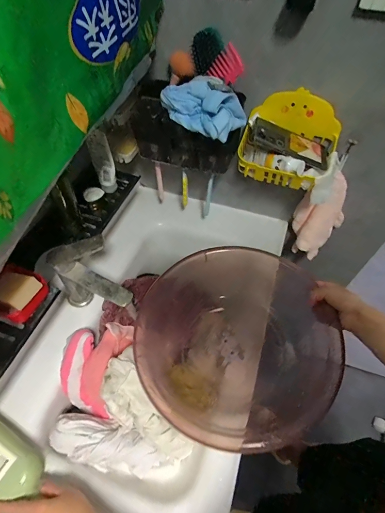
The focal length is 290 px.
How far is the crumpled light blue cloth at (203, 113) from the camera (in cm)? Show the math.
Edge pixels: (162, 106), (243, 107)
Physical span ≈ 15.1 cm
Span in the image = √((243 − 162)² + (107 − 106)²) = 81 px
Distance = focal length × physical span ÷ span in the image = 290 × 15.1 ÷ 81 = 54.1 cm
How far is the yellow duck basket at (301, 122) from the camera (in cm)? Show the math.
Edge pixels: (306, 89), (274, 185)
Physical span ≈ 21.1 cm
Span in the image = √((306 − 274)² + (185 − 89)²) = 101 px
Distance = focal length × physical span ÷ span in the image = 290 × 21.1 ÷ 101 = 60.6 cm
